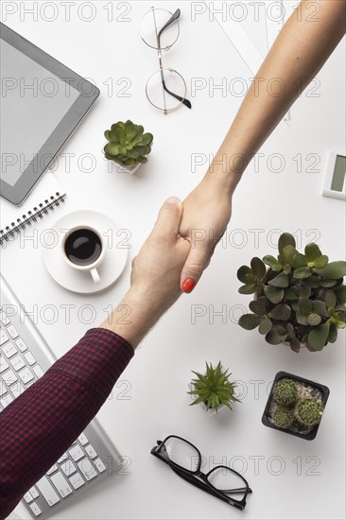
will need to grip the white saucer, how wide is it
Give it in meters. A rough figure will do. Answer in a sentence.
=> Width-wise, the white saucer comes in at 0.1 metres.
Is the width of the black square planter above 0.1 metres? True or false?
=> false
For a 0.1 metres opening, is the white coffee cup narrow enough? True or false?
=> true
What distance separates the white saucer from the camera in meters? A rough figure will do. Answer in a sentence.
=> The range from the camera to the white saucer is 1.3 metres.
